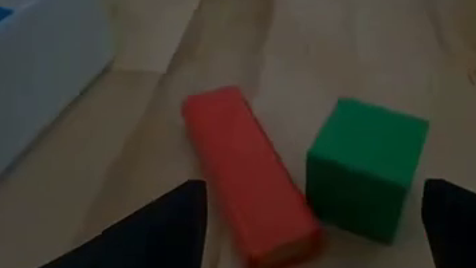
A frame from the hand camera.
Input: The blocks — left of the gripper or not? Write 1 for yes and 0 for no.
Output: 0
Input: In the direction the gripper is pointing, how far off is the blocks? A rough figure will do.
Output: 16 mm
